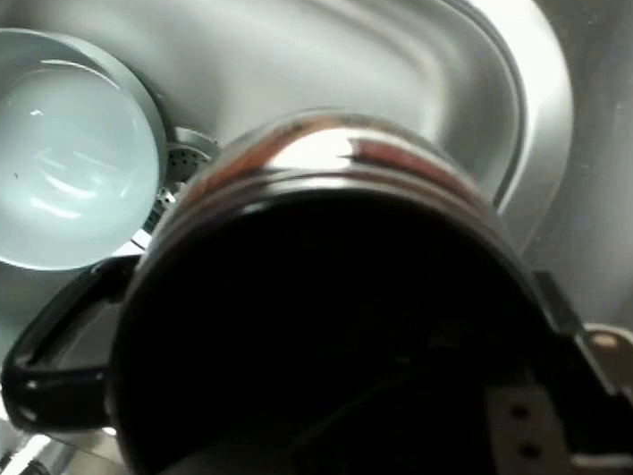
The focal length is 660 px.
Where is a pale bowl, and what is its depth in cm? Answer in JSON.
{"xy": [35, 149], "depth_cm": 52.7}
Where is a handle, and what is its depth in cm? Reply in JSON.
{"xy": [55, 394], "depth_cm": 14.4}
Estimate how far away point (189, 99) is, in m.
0.513
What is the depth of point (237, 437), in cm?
9.7
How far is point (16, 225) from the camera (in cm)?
52.9
